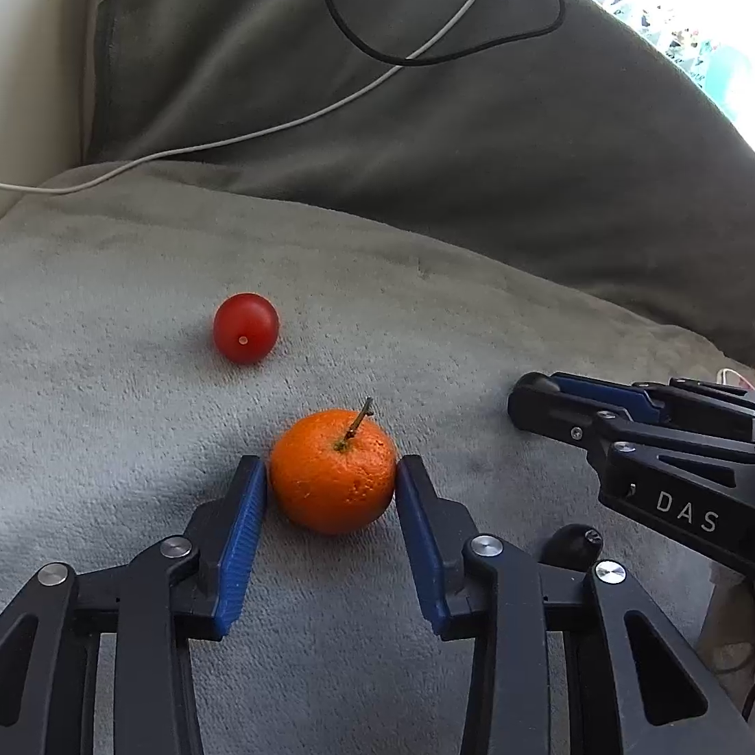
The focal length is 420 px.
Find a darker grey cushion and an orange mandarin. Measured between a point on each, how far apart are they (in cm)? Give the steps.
Darker grey cushion: pixel (477, 143), depth: about 22.6 cm
Orange mandarin: pixel (333, 481), depth: about 10.6 cm
Gap in the image plane: about 18.8 cm
Depth gap = 22.6 - 10.6 = 12.0 cm
Total distance = sqrt(gap in the image plane^2 + depth gap^2) = sqrt(18.8^2 + 12.0^2) = 22.3 cm
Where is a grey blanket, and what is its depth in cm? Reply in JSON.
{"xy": [66, 520], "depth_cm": 9.7}
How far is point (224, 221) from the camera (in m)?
0.202
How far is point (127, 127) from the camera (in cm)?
22.4
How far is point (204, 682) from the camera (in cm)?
8.2
